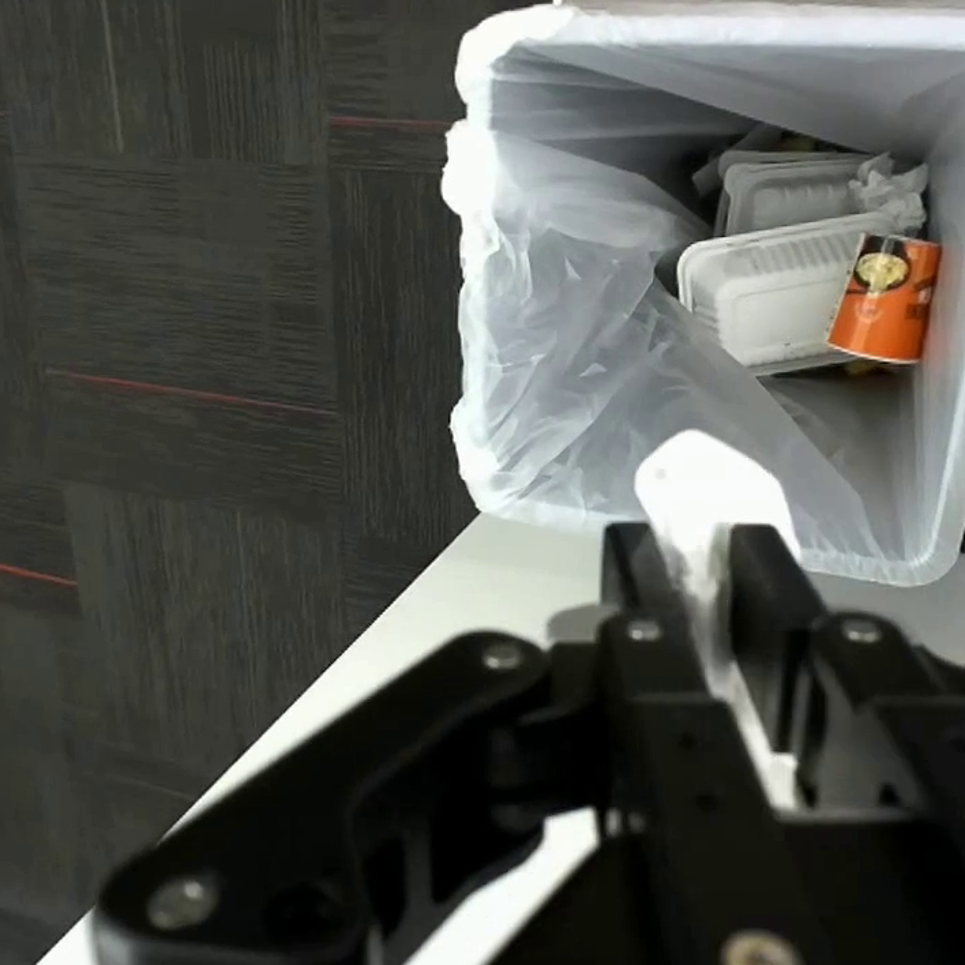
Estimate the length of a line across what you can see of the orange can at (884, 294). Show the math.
Physical size ≈ 11.7 cm
Edge pixels: (872, 362), (895, 237)
Apparent size = √((895 - 872)² + (362 - 237)²) = 127 px
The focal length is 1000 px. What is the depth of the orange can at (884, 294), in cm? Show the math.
Depth = focal length × physical size / apparent size = 1000 × 11.7 / 127 = 92.1 cm
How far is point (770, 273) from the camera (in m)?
1.024
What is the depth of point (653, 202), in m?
0.988
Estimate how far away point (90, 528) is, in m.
2.093
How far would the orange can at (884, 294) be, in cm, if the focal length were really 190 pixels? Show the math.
Depth = focal length × physical size / apparent size = 190 × 11.7 / 127 = 17.5 cm
